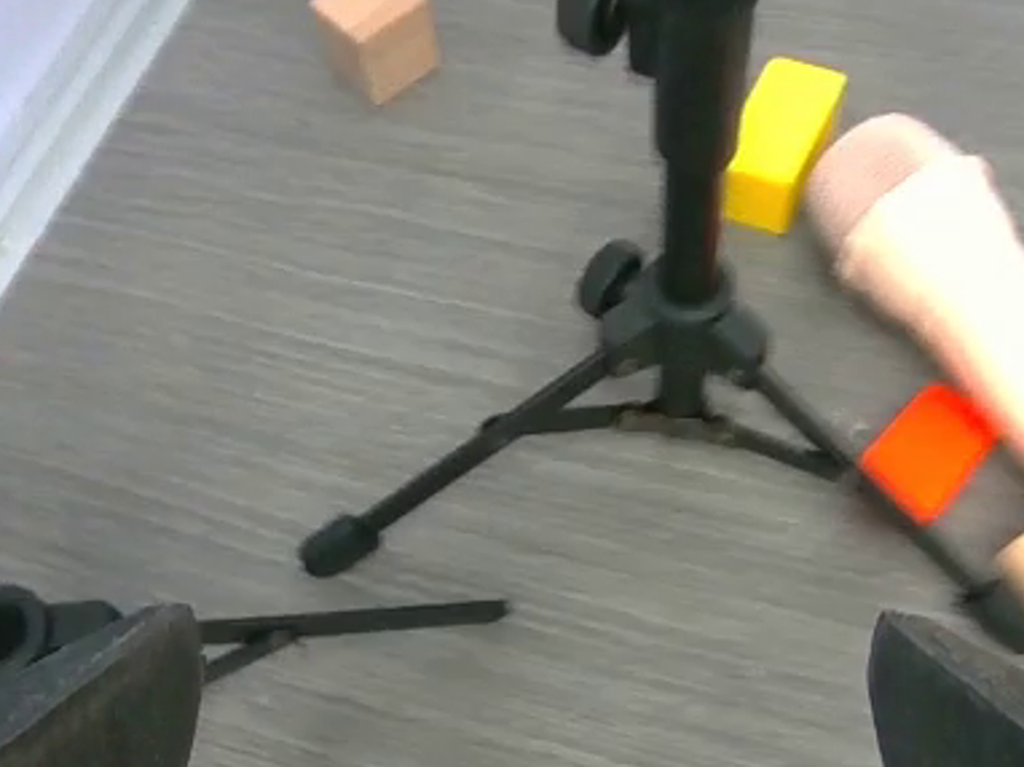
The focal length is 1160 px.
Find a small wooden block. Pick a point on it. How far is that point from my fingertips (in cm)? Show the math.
Where the fingertips would meet: pixel (527, 639), depth ~ 14.9 cm
Small wooden block: pixel (373, 12), depth ~ 39.6 cm
Ahead = object depth - fingertip depth = 39.6 - 14.9 = 24.7 cm
Right of the fingertips ~ -5.8 cm
Down from the fingertips ~ -18.4 cm
Straight-line distance = sqrt(ahead**2 + right**2 + down**2) = sqrt(24.7**2 + (-5.8)**2 + (-18.4)**2) = 31.3 cm
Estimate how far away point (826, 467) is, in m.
0.305
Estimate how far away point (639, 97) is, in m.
0.409
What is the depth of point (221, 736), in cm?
31.4
